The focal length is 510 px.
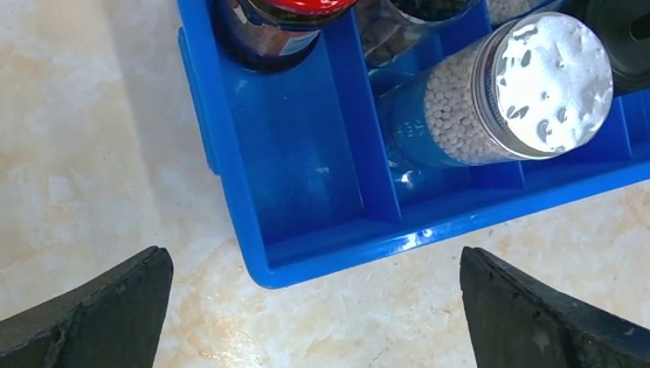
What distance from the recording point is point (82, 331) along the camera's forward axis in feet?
0.30

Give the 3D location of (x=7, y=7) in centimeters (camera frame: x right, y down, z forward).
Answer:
(-18.6, -10.4, 29.1)

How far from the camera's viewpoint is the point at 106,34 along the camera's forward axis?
1.002ft

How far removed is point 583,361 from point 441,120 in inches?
6.77

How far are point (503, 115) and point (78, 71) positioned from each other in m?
0.24

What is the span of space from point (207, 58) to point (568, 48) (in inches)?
6.18

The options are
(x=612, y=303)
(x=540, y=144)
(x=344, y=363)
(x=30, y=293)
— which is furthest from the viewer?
(x=612, y=303)

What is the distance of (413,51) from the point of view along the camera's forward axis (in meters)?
0.35

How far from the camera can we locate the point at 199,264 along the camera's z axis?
31.9cm

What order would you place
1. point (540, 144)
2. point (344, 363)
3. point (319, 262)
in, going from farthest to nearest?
point (344, 363) → point (319, 262) → point (540, 144)

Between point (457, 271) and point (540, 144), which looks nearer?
point (540, 144)

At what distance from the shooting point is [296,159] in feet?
1.09

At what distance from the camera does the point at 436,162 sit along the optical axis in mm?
281

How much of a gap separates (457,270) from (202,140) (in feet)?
0.66

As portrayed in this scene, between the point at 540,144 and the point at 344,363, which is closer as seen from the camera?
the point at 540,144

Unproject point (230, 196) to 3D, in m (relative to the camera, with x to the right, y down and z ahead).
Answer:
(-0.045, 0.006, 0.242)

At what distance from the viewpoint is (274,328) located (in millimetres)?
331

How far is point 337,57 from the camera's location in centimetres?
32.0

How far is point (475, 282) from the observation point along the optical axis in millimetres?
136

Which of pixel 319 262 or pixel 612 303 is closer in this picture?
pixel 319 262

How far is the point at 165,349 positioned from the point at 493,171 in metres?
0.24

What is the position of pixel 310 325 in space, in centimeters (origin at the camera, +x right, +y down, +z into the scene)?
(-1.0, 9.5, 33.7)

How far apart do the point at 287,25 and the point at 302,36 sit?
0.03m
